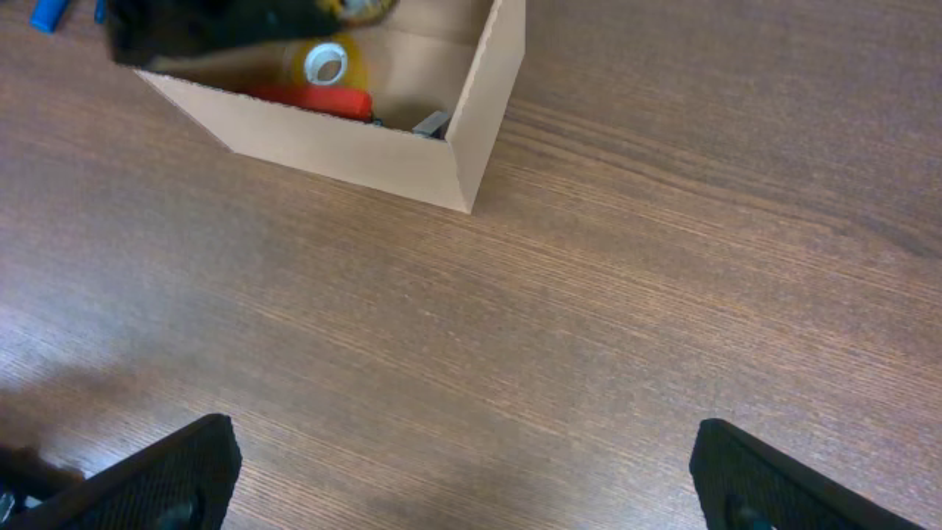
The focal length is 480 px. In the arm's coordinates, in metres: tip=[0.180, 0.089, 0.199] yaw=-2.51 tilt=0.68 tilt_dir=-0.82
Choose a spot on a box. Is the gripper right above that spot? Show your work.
Box: pixel (446, 44)
Where the gripper would land: (501, 403)
Error right in the picture ≈ -0.039 m
Error up in the picture ≈ 0.262 m
Picture right, in the arm's axes = (cos(yaw), sin(yaw)) = (cos(-2.51), sin(-2.51)) = (-0.807, -0.590)
Picture up, in the arm's axes = (-sin(yaw), cos(yaw)) = (0.590, -0.807)
Move = error right × picture right + error up × picture up = -0.039 × (-0.807, -0.590) + 0.262 × (0.590, -0.807) = (0.186, -0.188) m
New position = tip + move = (0.180, 0.089) + (0.186, -0.188) = (0.366, -0.099) m
Distance to move = √(0.186² + (-0.188)²) = 0.264 m
Lined up (within 0.02 m)? 0.264 ≥ 0.02, so no
